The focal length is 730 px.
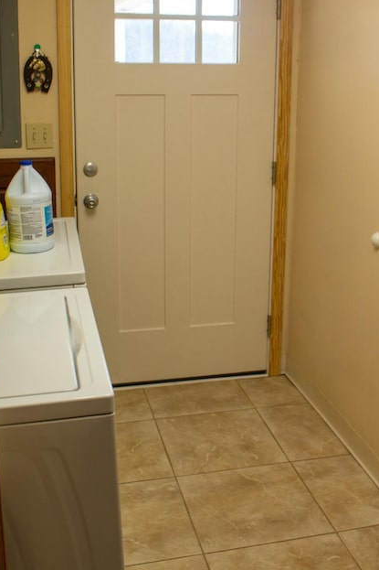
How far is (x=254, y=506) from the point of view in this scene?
8.54 ft

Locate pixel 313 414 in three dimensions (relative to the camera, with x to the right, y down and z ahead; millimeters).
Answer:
(547, 567, 3239)

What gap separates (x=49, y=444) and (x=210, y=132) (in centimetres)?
203

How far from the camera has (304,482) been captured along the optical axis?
2.74 meters

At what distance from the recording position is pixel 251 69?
3174 millimetres

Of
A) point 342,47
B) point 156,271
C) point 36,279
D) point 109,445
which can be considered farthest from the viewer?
point 156,271

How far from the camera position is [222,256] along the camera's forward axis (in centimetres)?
341

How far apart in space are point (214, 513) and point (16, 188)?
4.37 ft

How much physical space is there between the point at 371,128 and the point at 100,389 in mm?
1561

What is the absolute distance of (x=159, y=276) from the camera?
3.37 m

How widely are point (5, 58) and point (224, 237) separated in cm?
124

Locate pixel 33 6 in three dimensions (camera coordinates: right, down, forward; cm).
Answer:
(-64, -114, 291)

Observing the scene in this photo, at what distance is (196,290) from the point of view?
3.43 meters

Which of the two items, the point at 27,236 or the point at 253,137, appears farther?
the point at 253,137

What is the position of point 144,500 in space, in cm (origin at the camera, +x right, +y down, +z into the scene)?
(-16, 75, 263)

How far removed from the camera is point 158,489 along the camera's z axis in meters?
2.70

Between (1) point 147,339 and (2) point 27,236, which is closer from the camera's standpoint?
(2) point 27,236

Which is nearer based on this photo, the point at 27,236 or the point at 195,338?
the point at 27,236

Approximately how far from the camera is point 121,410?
328 centimetres

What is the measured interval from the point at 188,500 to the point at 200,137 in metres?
1.53

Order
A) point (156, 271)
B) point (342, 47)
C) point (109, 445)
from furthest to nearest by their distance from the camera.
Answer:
point (156, 271), point (342, 47), point (109, 445)

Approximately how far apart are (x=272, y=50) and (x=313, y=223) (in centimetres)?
79

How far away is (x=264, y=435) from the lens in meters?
3.07
